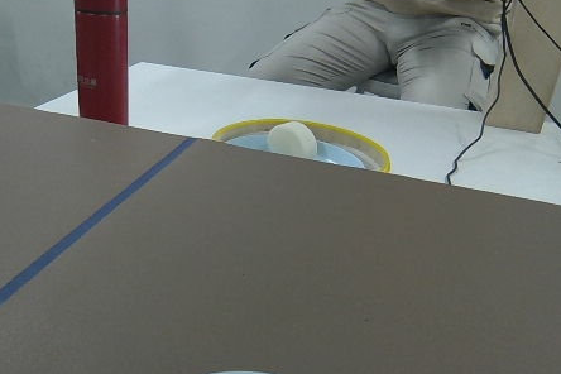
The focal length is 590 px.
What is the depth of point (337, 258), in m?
0.408
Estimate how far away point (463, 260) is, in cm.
41.4
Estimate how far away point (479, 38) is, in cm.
131.4
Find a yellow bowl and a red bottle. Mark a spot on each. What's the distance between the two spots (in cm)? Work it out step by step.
Yellow bowl: pixel (370, 152), depth ≈ 74.3 cm
Red bottle: pixel (101, 3), depth ≈ 68.1 cm
Offset across the image ≈ 36.8 cm
Depth offset = 74.3 − 68.1 = 6.2 cm
Straight-line distance = √(offset across the image² + depth offset²) = √(36.8² + 6.2²) = 37.3 cm
